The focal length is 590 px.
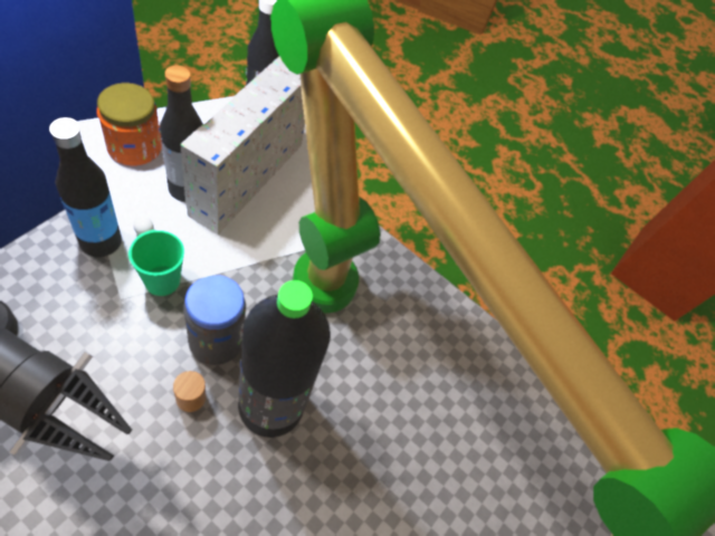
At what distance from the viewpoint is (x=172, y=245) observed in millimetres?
814

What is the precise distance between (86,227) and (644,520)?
71.4 cm

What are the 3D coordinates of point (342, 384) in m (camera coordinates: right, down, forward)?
(-0.021, 0.163, 0.819)

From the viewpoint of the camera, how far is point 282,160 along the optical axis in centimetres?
98.0

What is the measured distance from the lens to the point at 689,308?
1.819 metres

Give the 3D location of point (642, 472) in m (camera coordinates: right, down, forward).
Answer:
(0.223, 0.160, 0.458)

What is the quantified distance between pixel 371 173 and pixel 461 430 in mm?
1274

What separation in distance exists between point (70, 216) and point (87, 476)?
1.076ft

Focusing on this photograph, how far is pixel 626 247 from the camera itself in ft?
6.621

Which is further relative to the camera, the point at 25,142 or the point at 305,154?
the point at 25,142

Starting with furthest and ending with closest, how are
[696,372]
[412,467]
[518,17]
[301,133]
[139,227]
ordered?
[518,17], [696,372], [301,133], [139,227], [412,467]

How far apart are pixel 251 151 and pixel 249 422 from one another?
378 mm

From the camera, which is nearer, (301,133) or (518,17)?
(301,133)

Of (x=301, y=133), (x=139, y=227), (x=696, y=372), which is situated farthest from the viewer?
(x=696, y=372)

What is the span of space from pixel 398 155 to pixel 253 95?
37.7 centimetres

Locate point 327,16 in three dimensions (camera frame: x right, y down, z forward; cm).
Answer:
(-2.9, -24.9, 57.9)

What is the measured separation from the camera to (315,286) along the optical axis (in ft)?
2.792

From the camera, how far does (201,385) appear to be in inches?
28.85

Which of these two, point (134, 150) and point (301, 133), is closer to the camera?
point (134, 150)

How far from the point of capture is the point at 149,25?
2.127 metres

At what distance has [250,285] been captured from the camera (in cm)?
87.1

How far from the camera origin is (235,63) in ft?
6.930

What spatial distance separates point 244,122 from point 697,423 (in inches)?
63.05
